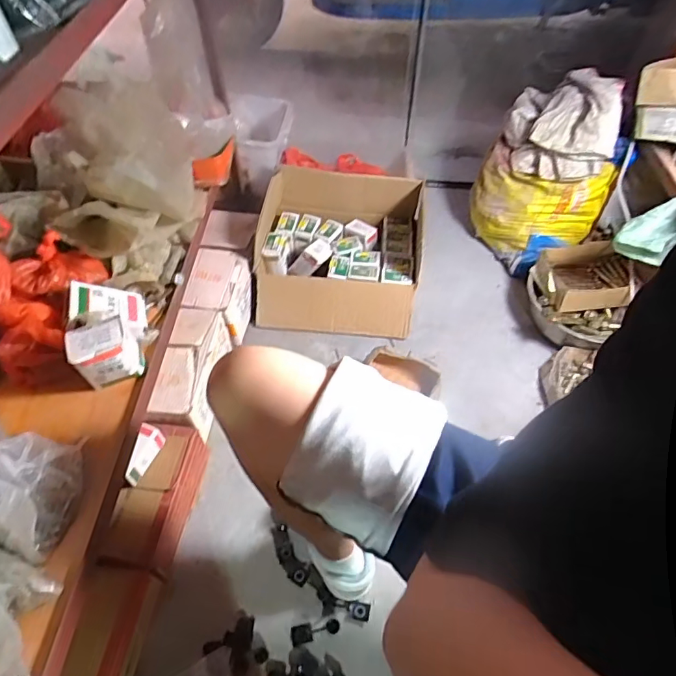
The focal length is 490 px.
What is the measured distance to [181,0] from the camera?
2.989 feet

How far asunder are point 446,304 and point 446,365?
0.163 m

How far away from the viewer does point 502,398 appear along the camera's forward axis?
1.035m

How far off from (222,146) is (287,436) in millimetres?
672

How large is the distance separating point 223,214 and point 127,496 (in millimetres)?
712

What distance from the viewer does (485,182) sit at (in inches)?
47.03

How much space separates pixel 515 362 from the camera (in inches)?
42.79

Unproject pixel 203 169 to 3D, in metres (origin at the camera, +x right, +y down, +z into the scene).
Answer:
(-0.259, -0.326, 0.948)

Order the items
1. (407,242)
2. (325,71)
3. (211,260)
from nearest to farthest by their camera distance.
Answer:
(211,260) < (407,242) < (325,71)

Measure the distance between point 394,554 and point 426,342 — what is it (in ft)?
2.207

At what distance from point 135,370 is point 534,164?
36.24 inches

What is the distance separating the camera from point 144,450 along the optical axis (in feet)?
2.757

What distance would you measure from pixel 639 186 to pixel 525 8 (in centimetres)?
75.8

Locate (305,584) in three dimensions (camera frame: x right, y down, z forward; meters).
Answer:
(-0.054, 0.412, 0.821)

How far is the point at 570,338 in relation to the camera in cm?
104.6

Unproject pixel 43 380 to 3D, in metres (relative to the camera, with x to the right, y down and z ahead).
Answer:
(-0.424, 0.061, 0.706)

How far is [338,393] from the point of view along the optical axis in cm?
49.3

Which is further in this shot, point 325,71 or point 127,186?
point 325,71

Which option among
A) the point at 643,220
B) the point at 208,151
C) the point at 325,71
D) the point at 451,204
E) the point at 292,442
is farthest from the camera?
the point at 325,71

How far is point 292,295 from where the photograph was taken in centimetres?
116.5

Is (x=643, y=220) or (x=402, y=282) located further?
(x=402, y=282)

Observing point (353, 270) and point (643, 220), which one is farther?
point (353, 270)

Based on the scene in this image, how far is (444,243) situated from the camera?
4.219ft
